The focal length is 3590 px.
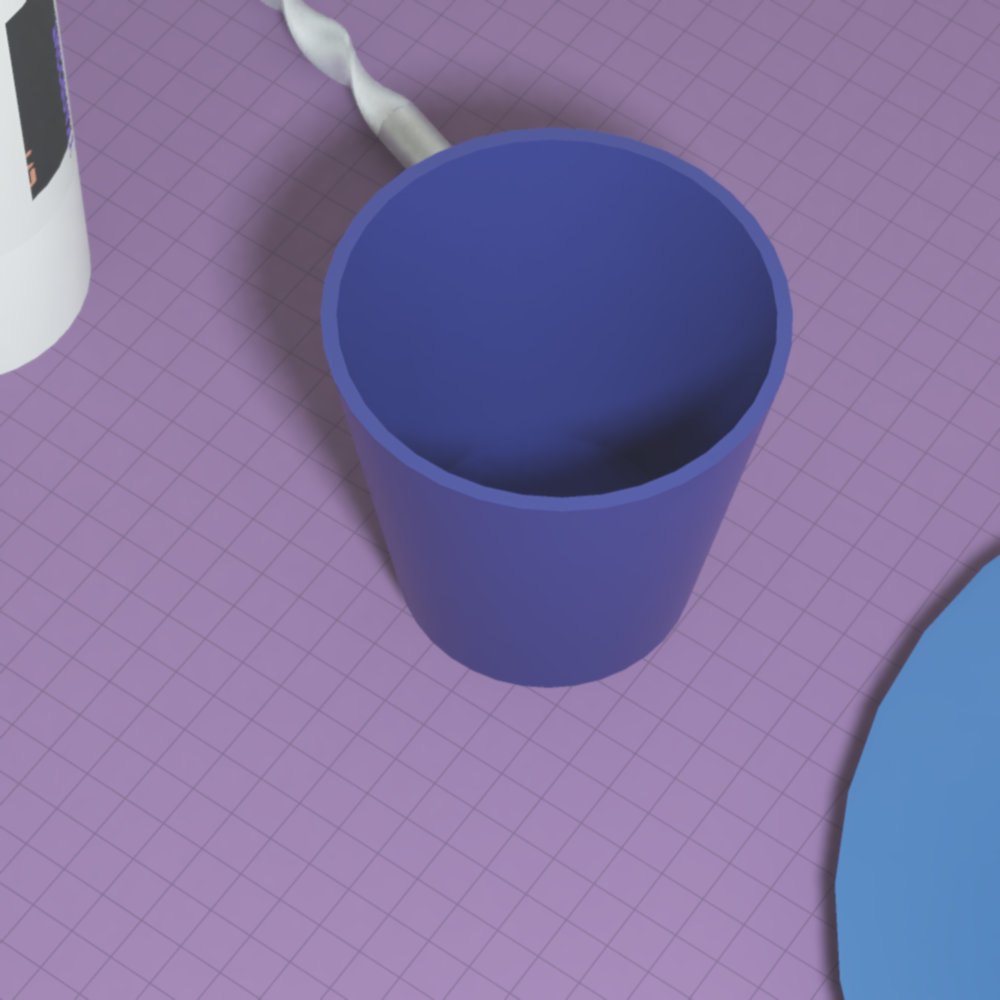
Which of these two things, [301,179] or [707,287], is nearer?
[707,287]

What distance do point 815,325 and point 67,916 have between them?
21.3cm

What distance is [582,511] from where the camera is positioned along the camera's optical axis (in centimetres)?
66.1

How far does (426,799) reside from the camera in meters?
0.727

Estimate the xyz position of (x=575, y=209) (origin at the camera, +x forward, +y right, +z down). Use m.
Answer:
(0.721, 0.015, -0.058)

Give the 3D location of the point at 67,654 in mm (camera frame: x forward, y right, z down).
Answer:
(745, -90, 32)

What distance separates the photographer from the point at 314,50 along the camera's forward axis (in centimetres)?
82.6

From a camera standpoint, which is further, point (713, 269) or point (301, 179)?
point (301, 179)

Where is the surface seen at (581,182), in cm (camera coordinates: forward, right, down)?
(71.6, 1.6, -6.3)

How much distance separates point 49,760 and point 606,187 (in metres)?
0.162

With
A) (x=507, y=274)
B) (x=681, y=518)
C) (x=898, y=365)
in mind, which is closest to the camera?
(x=681, y=518)

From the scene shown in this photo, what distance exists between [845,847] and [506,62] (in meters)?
0.225

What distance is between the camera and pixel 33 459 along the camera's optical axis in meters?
0.771

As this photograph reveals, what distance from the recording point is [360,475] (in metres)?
0.770

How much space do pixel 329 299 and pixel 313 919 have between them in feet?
0.409

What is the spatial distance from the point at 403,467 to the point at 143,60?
0.201 meters

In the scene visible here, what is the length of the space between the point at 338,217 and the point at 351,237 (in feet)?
0.377

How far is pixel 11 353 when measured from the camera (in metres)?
0.779

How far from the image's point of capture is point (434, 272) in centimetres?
72.3

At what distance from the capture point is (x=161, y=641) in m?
0.747

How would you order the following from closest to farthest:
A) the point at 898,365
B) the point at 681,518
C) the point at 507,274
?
1. the point at 681,518
2. the point at 507,274
3. the point at 898,365

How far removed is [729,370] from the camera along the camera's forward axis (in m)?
0.718

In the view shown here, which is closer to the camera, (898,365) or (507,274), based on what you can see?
(507,274)
